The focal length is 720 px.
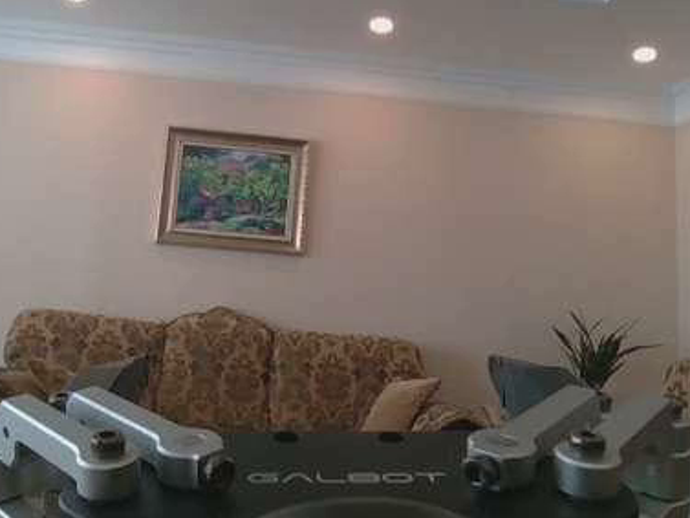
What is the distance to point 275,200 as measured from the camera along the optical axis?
398.9 centimetres

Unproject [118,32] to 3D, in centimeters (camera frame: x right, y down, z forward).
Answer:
(-127.5, -127.6, 386.3)

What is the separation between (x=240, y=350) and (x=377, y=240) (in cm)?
101.9

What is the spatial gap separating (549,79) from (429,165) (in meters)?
0.936

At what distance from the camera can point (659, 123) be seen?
4493 mm

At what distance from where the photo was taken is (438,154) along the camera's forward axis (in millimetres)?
4203

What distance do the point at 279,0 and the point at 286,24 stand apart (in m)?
0.283

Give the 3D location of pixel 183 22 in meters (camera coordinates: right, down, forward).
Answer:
(-0.875, -1.284, 3.763)

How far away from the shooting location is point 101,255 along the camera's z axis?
379.7 cm

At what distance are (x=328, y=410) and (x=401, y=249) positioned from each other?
103.7cm

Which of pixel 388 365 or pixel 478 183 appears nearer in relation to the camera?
pixel 388 365

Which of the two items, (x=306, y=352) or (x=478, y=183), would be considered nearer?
(x=306, y=352)

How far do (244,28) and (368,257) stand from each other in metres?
1.438

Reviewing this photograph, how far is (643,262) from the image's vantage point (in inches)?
171.79

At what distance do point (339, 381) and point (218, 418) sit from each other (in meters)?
0.657

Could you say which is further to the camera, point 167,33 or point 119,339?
point 167,33

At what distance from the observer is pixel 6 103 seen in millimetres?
3774

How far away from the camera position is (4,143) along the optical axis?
375.3cm

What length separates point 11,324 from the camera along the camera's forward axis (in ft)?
12.057

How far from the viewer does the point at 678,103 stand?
447.5 cm

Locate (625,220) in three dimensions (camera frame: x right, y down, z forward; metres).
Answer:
(1.641, -0.236, 4.375)
